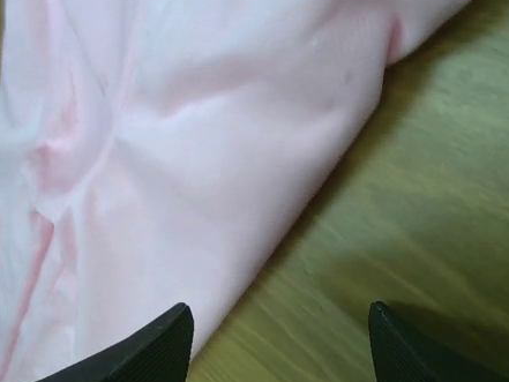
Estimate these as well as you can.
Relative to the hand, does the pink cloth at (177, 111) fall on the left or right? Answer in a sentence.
It's left for the pink cloth.
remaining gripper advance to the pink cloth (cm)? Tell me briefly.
7.1 cm from the fingertips.
